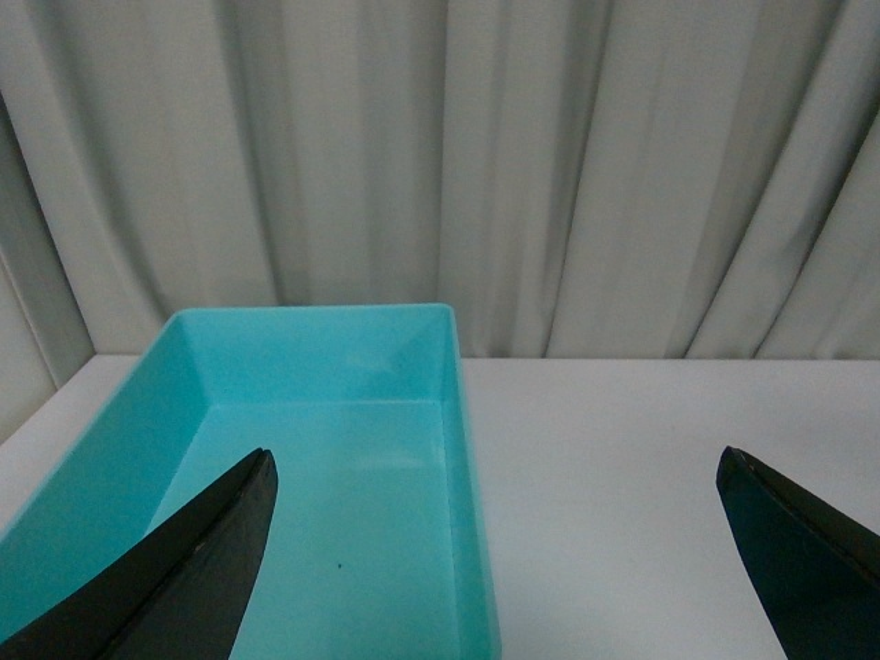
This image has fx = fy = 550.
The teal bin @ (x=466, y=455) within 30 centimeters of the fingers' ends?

yes

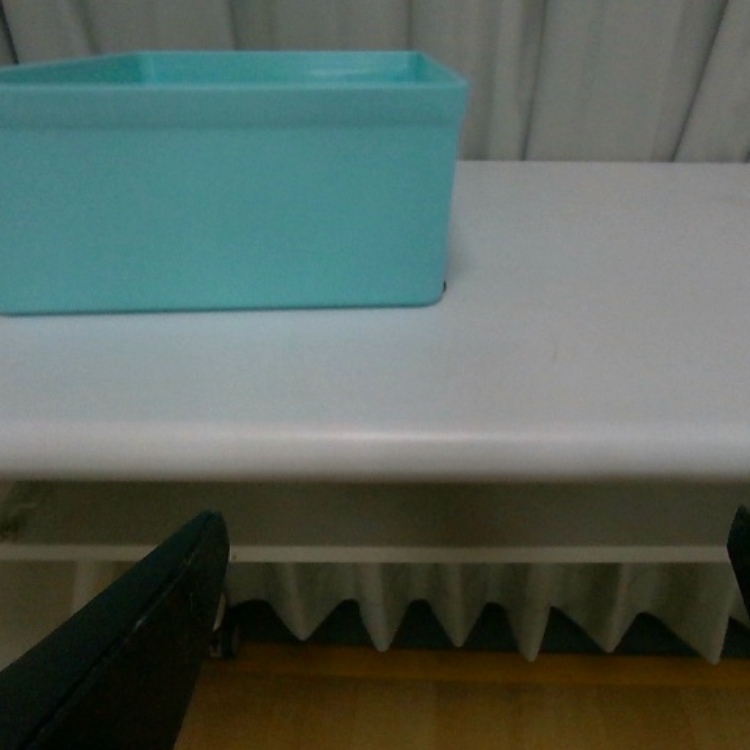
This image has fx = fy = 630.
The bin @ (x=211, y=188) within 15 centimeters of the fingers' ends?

no

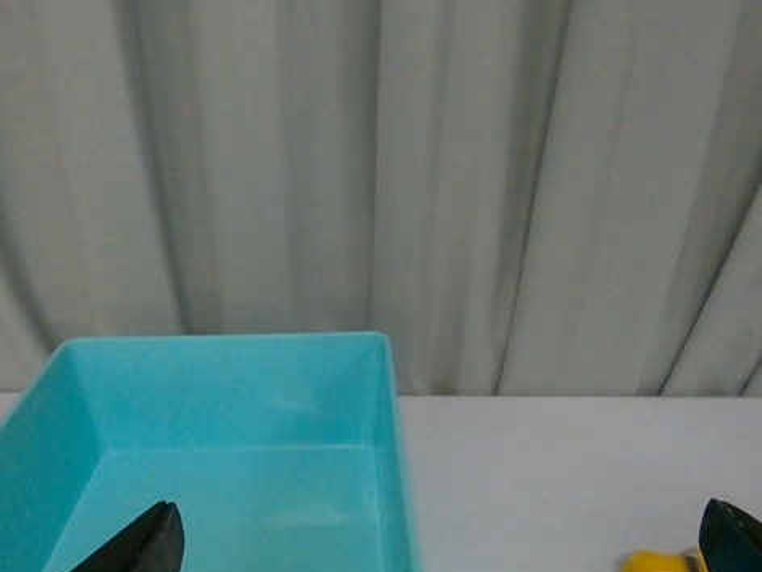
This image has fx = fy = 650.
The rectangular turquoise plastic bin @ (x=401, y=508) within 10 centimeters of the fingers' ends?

no

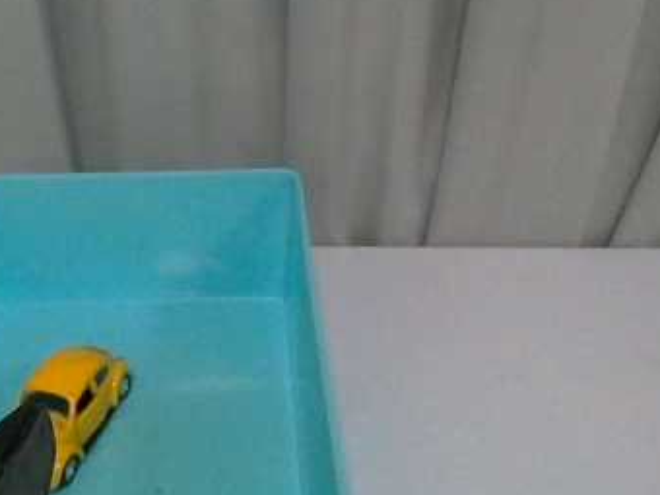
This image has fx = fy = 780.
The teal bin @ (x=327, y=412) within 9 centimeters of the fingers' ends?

no

